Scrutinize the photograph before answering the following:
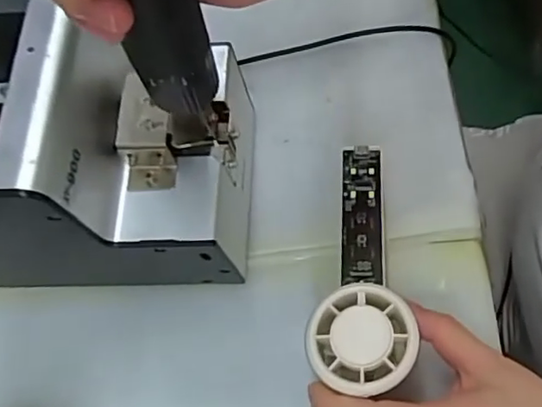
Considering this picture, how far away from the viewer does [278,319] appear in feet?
1.180

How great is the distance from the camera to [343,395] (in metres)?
0.276

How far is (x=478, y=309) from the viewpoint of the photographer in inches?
13.19

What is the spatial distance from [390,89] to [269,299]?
0.553ft

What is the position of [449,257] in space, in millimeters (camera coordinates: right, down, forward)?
(115, 34, 350)

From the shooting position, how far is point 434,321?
0.301 metres

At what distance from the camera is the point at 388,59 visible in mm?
405

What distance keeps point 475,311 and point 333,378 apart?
0.111 meters

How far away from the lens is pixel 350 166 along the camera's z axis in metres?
0.347

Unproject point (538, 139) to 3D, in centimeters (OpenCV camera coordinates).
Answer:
(25.9, -6.1, 52.5)

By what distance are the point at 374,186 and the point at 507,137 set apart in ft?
0.903

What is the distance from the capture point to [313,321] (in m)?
0.294

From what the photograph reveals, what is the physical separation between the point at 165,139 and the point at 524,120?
0.404m

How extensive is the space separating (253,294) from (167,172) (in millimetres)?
99

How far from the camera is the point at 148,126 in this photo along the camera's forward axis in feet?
0.985

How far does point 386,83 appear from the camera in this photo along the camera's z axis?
0.402 meters

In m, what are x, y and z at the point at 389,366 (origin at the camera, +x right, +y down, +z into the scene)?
(0.060, 0.080, 0.275)
